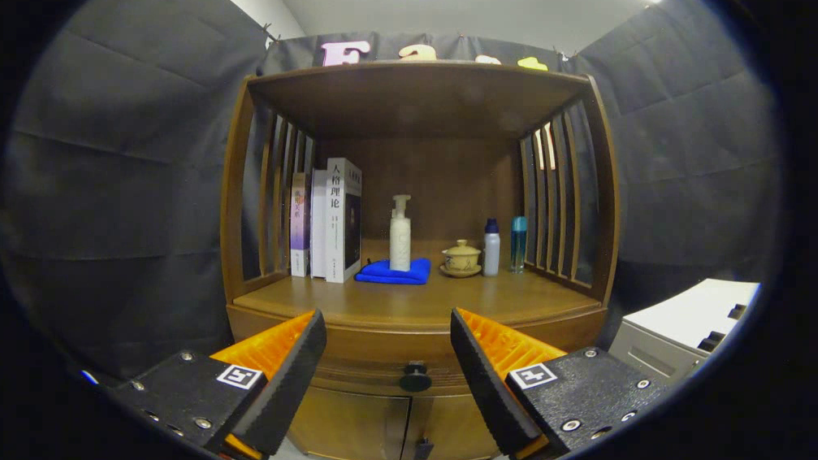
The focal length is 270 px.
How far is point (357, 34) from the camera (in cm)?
142.2
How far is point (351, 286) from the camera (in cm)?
45.1
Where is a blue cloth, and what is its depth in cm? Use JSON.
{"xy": [378, 272], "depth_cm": 49.3}
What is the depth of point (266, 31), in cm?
127.4
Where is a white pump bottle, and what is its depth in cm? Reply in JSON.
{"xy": [400, 223], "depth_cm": 53.7}
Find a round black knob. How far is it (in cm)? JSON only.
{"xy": [414, 382], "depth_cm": 24.0}
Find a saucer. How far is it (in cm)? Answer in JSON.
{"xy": [468, 272], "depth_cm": 49.7}
